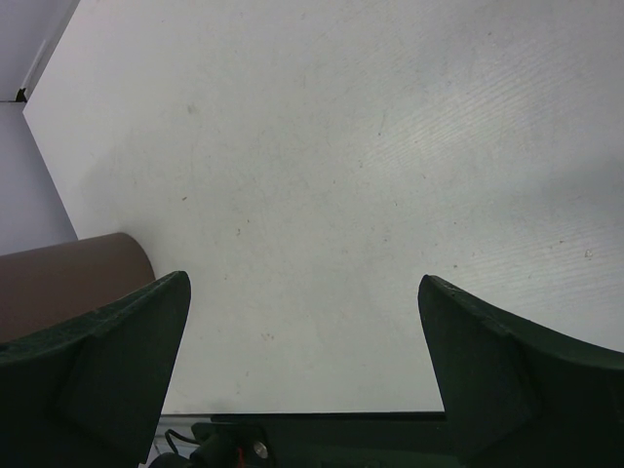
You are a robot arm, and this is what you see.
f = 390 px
If you stretched a string from the surface at (448, 42) straight to the surface at (522, 253), how long would it be in inches? Tell me briefly.
roughly 7.2 in
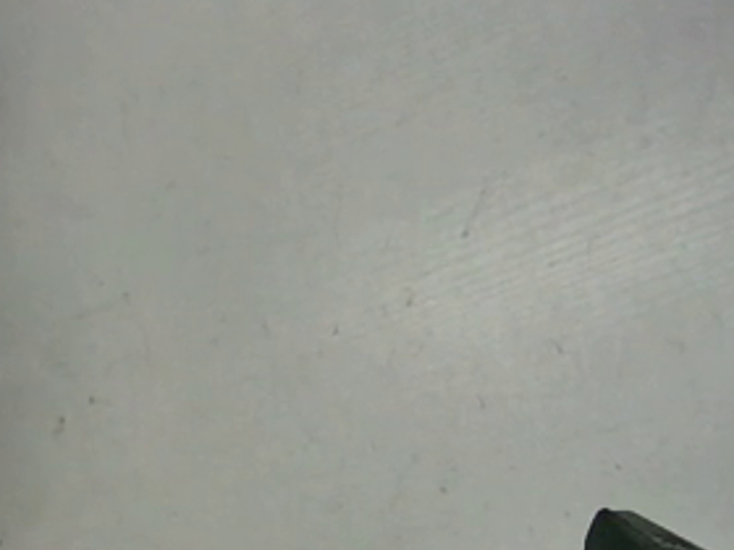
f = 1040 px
If you stretched a string from the surface at (436, 6) straight to the surface at (87, 213), how long would it be in inches? Tell me briefly.
roughly 7.8 in
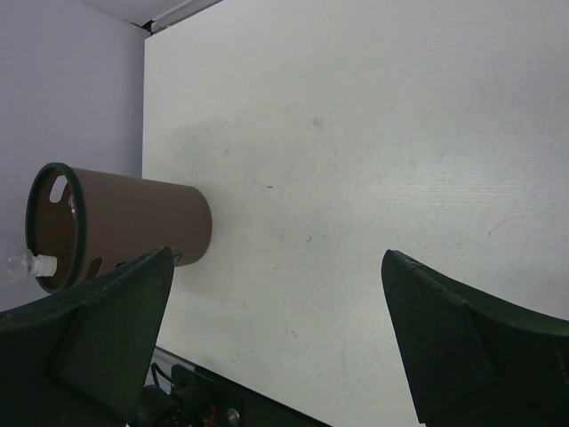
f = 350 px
If you stretched a string from the surface at (50, 61) straight to the surface at (318, 219), how long would it be in inches? Tell me briefly.
roughly 24.7 in
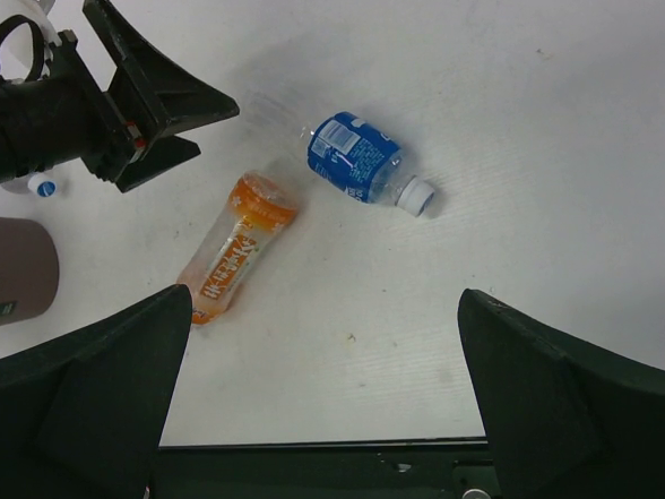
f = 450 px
If you stretched a string from the surface at (547, 303) straight to the surface at (265, 121), how long would it be in inches? Tell me briefly.
roughly 13.4 in
